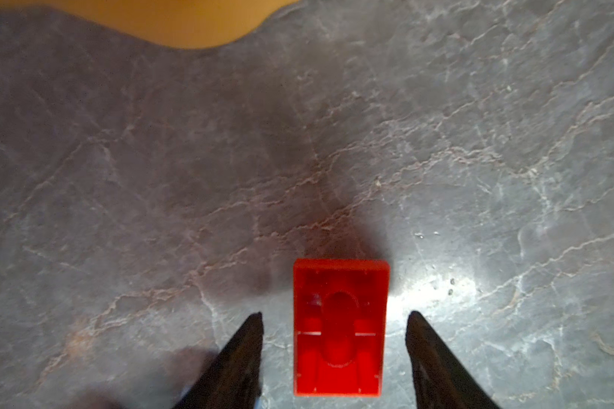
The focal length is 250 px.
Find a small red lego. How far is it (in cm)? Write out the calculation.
Location: (338, 288)
Edge pixels: (294, 327), (385, 328)
Size in the image = √((385 − 294)² + (328 − 327)²) = 91 px
Actual size ≈ 3.2 cm
Distance from the camera = focal length × actual size / size in the image = 250 × 3.2 / 91 = 8.8 cm
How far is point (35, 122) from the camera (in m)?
0.10
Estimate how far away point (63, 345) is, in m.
0.11
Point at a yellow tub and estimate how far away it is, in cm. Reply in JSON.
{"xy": [132, 3], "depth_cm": 8.1}
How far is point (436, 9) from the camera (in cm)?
9.1
